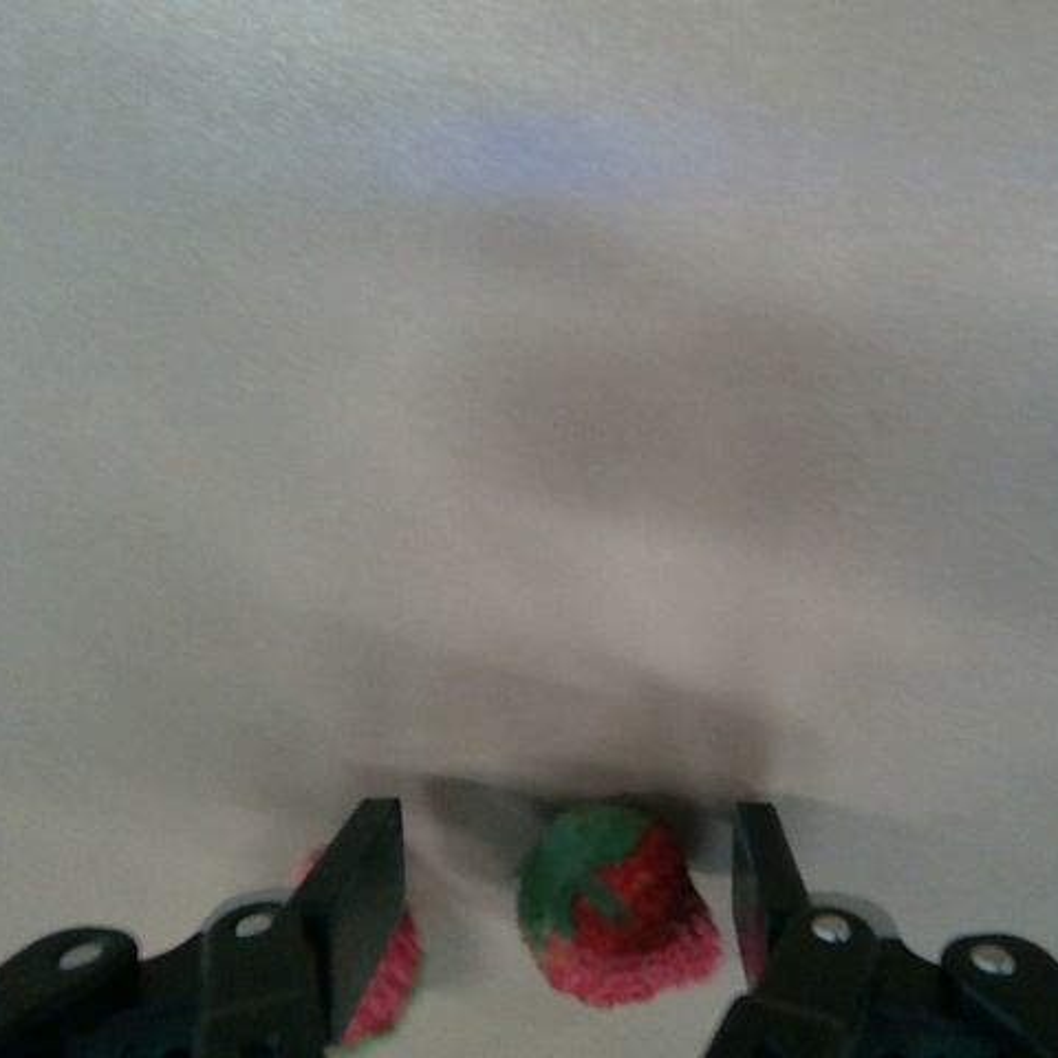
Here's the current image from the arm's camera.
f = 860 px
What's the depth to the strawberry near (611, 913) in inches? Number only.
5.5
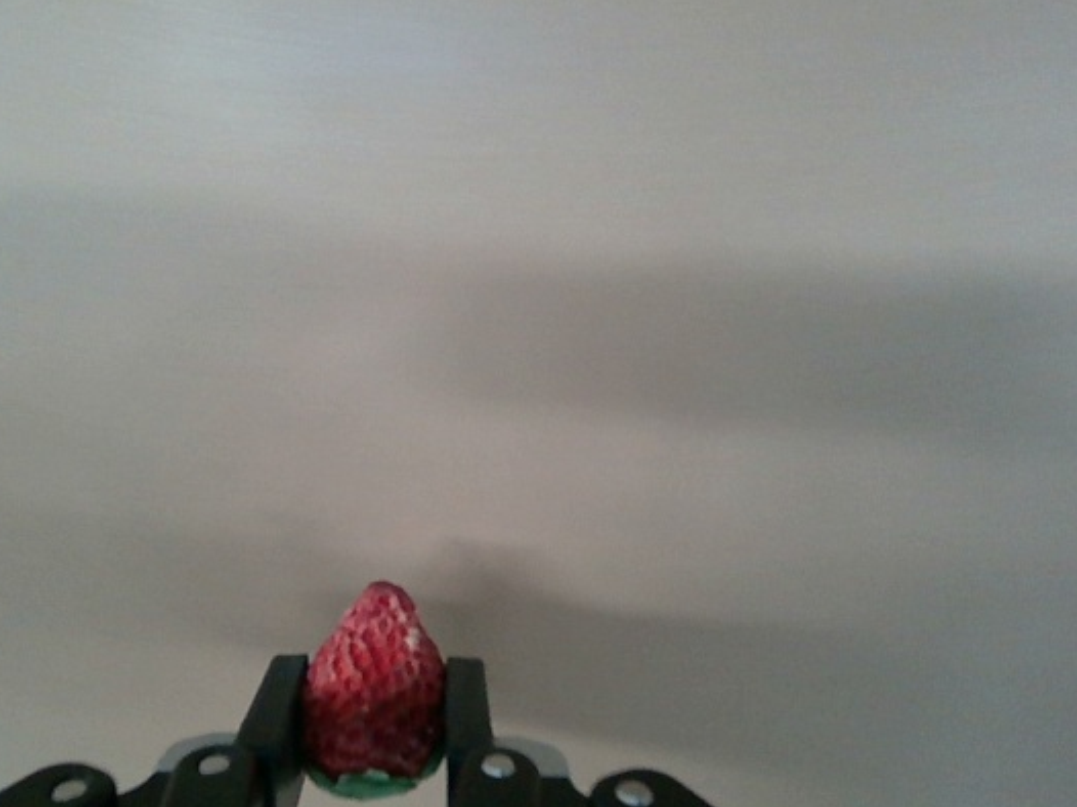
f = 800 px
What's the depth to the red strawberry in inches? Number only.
5.4
